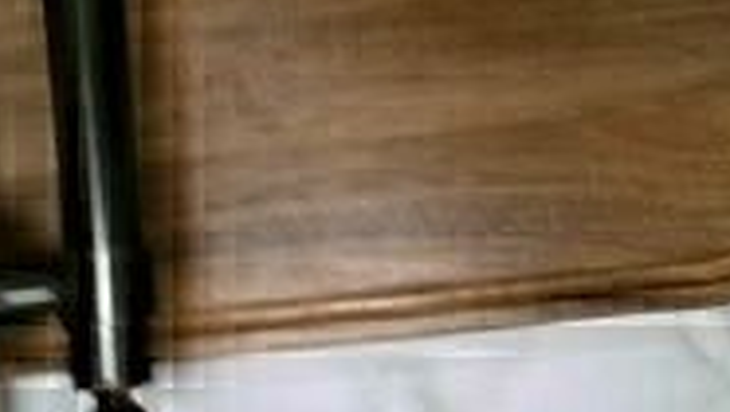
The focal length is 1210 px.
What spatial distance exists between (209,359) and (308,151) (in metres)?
0.076

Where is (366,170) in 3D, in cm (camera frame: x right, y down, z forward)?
(0.1, -1.1, 38.0)

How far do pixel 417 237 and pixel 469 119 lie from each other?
0.132ft

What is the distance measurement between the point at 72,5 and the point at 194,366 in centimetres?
13.4

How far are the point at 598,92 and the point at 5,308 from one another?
0.188 metres

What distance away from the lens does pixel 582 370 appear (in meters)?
0.391

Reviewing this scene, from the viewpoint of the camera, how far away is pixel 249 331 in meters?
0.380

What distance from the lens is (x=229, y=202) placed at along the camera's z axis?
38.1 centimetres

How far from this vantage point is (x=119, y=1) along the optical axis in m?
0.321

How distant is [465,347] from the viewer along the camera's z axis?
39.2 centimetres

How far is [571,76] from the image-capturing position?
1.241 ft

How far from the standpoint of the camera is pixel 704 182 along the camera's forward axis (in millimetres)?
376

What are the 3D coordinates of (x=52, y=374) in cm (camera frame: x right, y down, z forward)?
(-10.0, 5.4, 39.5)

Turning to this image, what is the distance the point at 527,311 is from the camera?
0.378m

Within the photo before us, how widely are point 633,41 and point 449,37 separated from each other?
0.058 m

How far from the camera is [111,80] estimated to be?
316mm

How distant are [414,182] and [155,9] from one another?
9.9 cm

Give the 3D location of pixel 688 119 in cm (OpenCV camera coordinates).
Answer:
(10.1, -2.7, 37.7)
